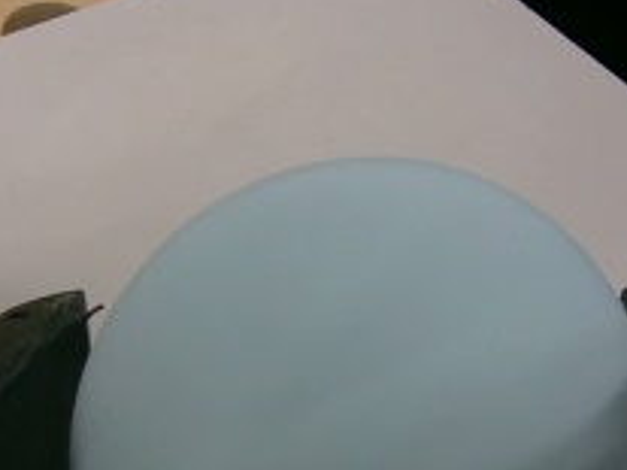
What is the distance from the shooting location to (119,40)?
0.340m

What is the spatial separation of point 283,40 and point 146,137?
104 millimetres

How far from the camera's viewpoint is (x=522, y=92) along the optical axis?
38.0cm

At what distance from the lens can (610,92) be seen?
15.51 inches

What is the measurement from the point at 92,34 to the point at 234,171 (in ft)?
0.360

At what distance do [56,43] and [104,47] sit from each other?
0.076ft

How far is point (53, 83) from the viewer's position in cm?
31.5

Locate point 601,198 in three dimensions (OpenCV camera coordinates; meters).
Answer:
(0.149, -0.018, 0.344)

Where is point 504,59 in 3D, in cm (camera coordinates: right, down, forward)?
(11.1, -10.2, 39.3)

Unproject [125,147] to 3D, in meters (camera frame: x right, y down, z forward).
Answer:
(-0.086, -0.040, 0.302)

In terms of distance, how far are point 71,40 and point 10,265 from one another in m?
0.133

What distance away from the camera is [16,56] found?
0.320 meters

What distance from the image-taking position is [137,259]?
10.63 inches

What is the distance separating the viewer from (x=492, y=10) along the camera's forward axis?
16.49 inches

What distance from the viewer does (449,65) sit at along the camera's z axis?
382 millimetres

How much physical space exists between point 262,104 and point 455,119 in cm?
10.4

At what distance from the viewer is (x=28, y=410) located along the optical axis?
0.074 m
